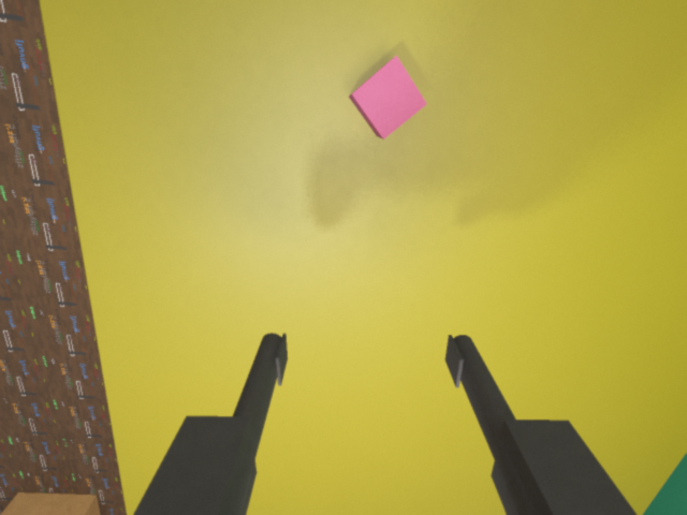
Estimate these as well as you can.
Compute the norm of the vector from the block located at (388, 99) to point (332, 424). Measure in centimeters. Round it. 31 centimeters.
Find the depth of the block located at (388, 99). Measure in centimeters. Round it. 21 centimeters.
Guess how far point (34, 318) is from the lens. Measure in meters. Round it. 1.05 meters.
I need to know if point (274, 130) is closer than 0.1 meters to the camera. No.
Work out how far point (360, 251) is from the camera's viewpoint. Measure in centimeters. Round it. 29 centimeters.
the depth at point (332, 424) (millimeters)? 358 millimeters.
